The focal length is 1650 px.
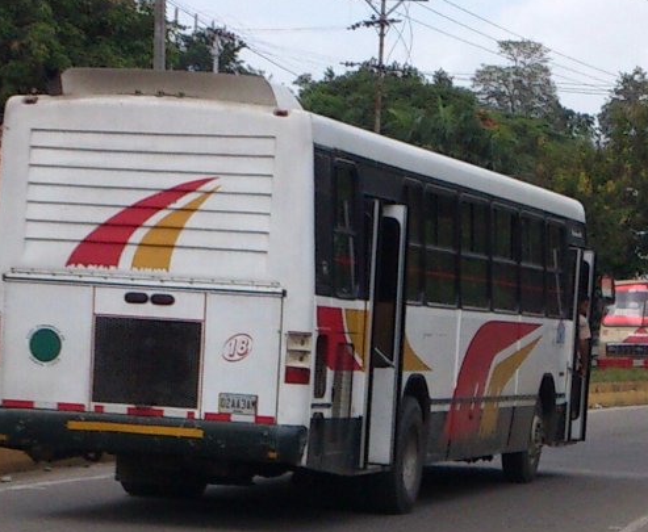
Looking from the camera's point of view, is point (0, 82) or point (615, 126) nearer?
point (0, 82)

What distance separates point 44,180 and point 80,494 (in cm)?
317

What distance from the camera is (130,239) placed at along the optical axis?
37.9 feet

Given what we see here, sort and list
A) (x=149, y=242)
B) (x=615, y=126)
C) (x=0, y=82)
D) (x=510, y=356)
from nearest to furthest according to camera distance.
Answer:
(x=149, y=242)
(x=510, y=356)
(x=0, y=82)
(x=615, y=126)

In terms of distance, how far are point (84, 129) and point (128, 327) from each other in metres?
1.49

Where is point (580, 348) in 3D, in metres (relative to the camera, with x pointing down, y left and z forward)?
(0.96, -2.97, 19.13)

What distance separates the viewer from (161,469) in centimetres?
1289

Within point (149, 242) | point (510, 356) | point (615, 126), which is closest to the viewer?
point (149, 242)

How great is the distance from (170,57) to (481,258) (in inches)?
1073

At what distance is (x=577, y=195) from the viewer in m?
58.2

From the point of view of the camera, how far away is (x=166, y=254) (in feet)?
37.6

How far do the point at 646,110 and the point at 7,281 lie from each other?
51.9m

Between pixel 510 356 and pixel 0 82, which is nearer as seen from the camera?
pixel 510 356

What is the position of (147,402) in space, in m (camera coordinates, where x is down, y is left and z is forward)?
(0.95, 1.22, 11.41)

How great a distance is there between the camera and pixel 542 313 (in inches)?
678

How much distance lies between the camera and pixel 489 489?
55.2 ft

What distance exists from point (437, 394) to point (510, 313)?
222cm

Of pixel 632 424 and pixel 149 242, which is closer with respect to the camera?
pixel 149 242

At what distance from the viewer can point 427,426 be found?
45.8 feet

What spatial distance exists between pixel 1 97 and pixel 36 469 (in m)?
25.7

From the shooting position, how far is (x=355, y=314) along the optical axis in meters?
12.2

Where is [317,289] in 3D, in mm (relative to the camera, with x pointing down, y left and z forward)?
(163, 45, 11378)

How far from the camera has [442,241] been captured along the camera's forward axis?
46.3 feet
